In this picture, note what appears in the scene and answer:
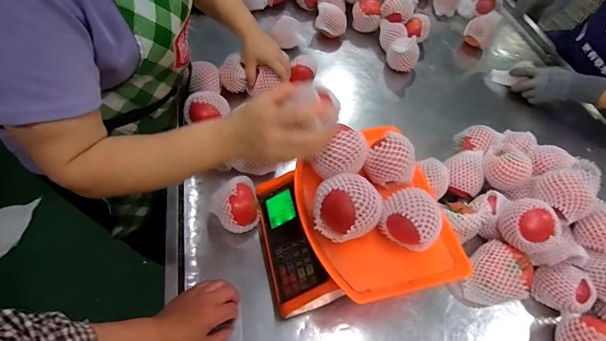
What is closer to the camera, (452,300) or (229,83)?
(452,300)

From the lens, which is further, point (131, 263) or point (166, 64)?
point (131, 263)

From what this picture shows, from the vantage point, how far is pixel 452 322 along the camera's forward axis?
1.845 ft

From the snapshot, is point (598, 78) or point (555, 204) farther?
point (598, 78)

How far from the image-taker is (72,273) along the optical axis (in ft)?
4.493

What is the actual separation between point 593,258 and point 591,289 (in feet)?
0.174

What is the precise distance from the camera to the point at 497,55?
1039 millimetres

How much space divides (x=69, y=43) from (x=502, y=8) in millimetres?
1161

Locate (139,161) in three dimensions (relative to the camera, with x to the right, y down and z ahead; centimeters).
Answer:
(-21.6, -1.2, 44.6)

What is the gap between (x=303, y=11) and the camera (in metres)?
1.049

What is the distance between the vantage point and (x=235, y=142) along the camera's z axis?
1.361 feet

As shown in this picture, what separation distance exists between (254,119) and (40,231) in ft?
5.044

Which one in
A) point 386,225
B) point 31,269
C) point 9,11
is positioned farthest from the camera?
point 31,269

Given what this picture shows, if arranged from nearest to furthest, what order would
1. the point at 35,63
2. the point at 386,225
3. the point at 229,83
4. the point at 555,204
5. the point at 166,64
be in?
the point at 35,63 → the point at 386,225 → the point at 166,64 → the point at 555,204 → the point at 229,83

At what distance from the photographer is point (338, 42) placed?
99.9 centimetres

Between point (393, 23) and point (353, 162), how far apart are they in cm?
58.1

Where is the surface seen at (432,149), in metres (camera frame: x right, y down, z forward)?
(0.298, -0.050, 0.779)

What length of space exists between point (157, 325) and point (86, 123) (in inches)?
10.83

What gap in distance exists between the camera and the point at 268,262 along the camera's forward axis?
22.46 inches

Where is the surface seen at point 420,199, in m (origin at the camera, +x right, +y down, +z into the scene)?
(0.162, 0.041, 0.468)

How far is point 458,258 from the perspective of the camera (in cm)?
49.0

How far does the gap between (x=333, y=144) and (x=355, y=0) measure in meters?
0.644

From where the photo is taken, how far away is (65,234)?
149.7 cm
